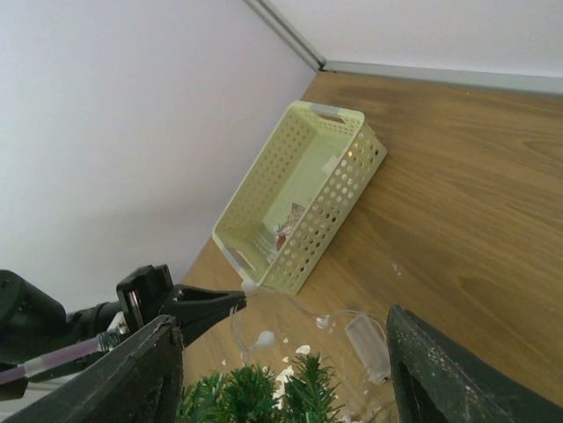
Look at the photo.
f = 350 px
- distance camera the spot at (177, 345)
In metres, please. A rough figure will do.
- 0.09 m.
- distance camera the spot at (18, 224)
In metres, please. A rough figure will do.
- 0.68 m.
- distance camera the spot at (535, 154)
In metres, please. A rough figure will do.
- 0.37 m.
- distance camera the spot at (516, 138)
In metres, please. A rough figure will do.
- 0.40 m.
- distance camera the spot at (101, 89)
In metres, please. A rough figure will do.
- 0.66 m.
